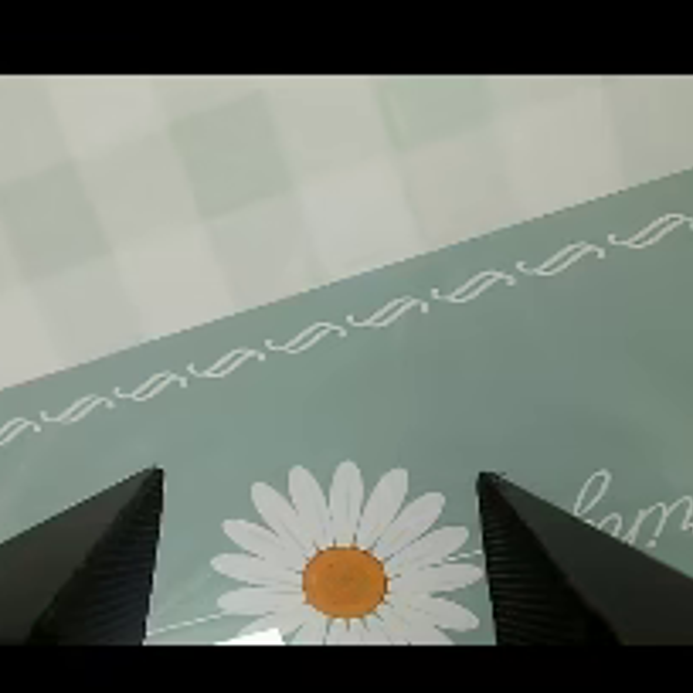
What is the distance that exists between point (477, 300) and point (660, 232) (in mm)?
73

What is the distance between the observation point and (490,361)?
33.2 cm

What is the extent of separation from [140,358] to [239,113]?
0.107m

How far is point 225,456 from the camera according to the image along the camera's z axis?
0.349 meters

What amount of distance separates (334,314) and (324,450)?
0.195 feet

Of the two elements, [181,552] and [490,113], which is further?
[181,552]

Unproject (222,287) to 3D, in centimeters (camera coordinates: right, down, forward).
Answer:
(-5.0, -2.4, 32.9)

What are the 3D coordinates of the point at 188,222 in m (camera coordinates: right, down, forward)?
(-0.062, -0.049, 0.323)

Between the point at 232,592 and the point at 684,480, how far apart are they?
202 mm

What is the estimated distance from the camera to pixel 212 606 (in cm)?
37.0

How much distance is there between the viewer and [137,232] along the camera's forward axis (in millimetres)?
325

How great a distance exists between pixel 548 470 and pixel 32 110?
9.93 inches

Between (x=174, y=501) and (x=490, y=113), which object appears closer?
(x=490, y=113)

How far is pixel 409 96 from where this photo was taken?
0.306 meters

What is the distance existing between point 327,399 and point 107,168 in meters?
0.127

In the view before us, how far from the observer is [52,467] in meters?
0.355

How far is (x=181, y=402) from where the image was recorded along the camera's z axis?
0.344 metres

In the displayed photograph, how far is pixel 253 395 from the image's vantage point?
0.341 m

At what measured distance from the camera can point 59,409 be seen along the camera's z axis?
348 mm

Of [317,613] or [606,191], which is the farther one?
[317,613]

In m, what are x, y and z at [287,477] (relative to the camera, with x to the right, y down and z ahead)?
(-0.026, 0.056, 0.350)
